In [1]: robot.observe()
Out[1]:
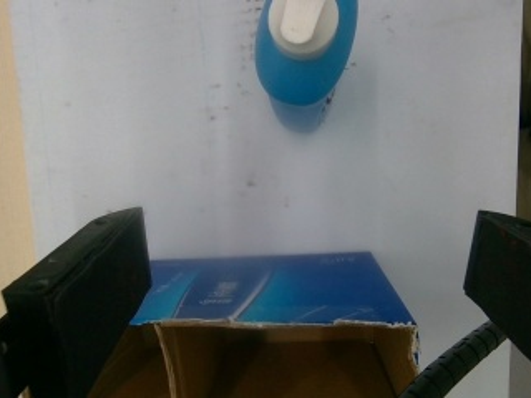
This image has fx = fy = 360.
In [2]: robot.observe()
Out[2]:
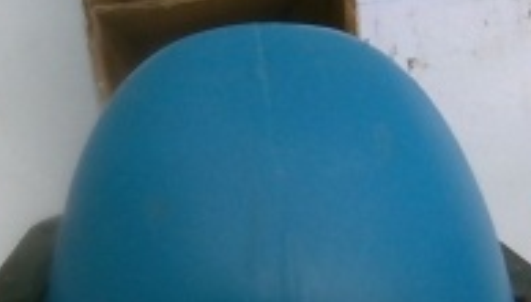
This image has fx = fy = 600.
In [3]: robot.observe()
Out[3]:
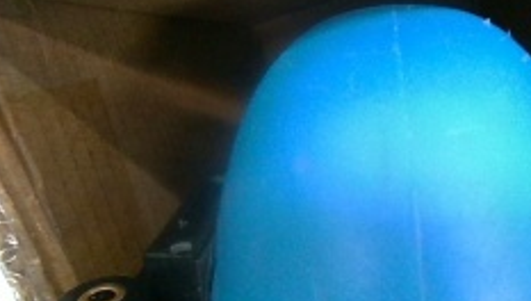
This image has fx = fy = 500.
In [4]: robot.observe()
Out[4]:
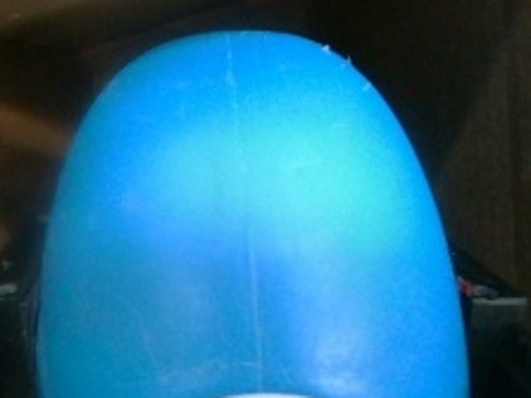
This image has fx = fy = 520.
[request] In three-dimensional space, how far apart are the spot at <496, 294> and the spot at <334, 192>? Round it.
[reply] about 0.03 meters
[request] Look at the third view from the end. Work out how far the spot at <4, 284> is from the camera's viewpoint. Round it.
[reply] about 0.08 meters
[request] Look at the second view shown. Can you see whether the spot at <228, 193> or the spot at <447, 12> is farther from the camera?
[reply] the spot at <447, 12>
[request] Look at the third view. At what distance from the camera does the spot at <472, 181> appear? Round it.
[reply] about 0.06 meters
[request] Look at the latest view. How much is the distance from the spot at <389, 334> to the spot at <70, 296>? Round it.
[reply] about 0.04 meters
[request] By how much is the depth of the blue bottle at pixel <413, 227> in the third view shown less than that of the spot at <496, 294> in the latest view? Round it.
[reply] 0.02 meters
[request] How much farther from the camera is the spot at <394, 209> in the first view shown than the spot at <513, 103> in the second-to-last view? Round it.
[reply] 0.30 meters
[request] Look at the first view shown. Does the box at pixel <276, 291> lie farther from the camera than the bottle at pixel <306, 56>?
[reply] yes
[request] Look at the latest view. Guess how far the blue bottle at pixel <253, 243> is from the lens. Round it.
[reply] about 0.07 meters
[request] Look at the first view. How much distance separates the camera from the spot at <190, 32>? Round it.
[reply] about 0.38 meters
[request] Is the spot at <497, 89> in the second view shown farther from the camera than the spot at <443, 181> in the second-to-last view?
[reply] yes
